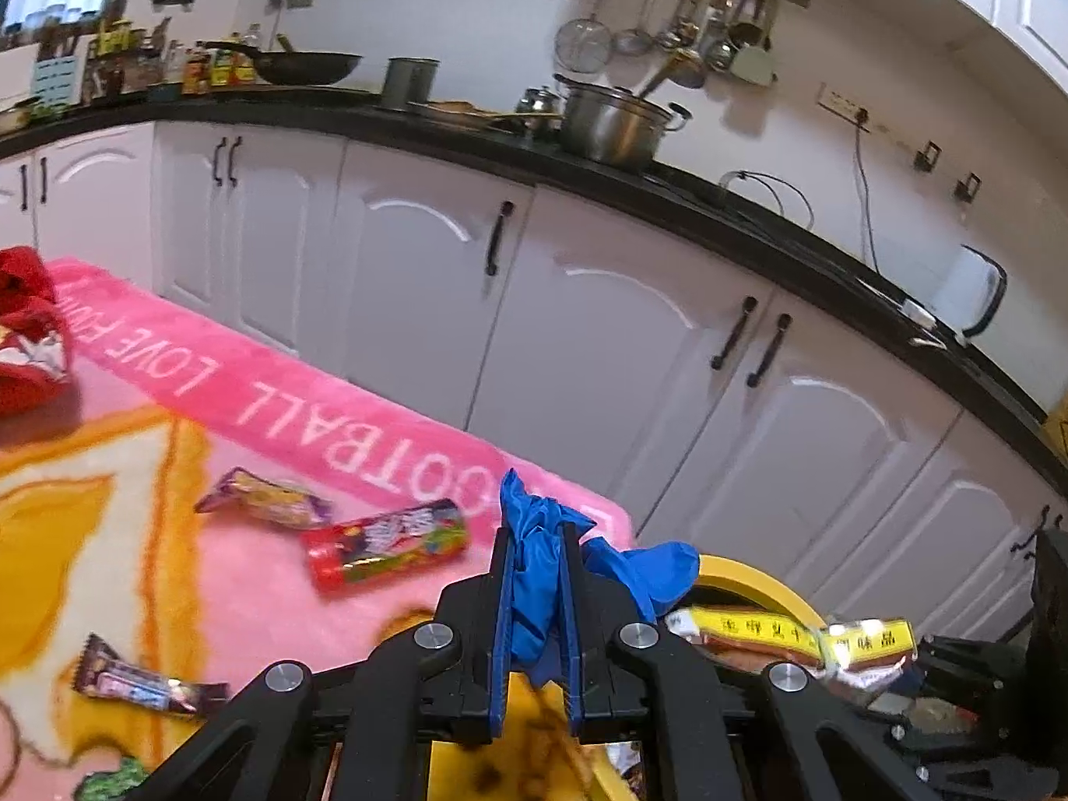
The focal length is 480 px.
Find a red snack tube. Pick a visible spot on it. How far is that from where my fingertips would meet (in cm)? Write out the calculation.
Where the fingertips would meet: at (529, 556), depth ≈ 13.1 cm
Red snack tube: at (423, 535), depth ≈ 24.6 cm
Ahead = object depth − fingertip depth = 24.6 − 13.1 = 11.5 cm
Right of the fingertips ≈ -5.6 cm
Down from the fingertips ≈ 2.1 cm
Distance = √(ahead² + right² + down²) = √(11.5² + (-5.6)² + 2.1²) = 13.0 cm
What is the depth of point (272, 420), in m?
0.31
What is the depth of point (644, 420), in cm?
79.0
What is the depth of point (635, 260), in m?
0.67
